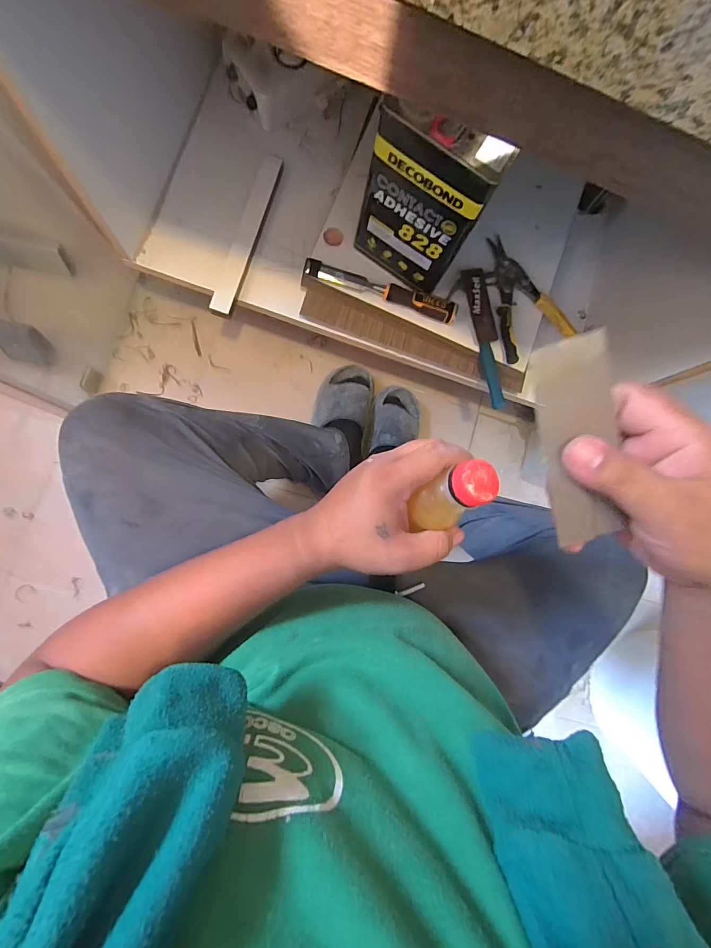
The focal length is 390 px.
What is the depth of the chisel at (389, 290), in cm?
67.5
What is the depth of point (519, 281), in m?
0.70
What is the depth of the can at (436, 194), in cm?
57.1
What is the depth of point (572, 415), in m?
0.21
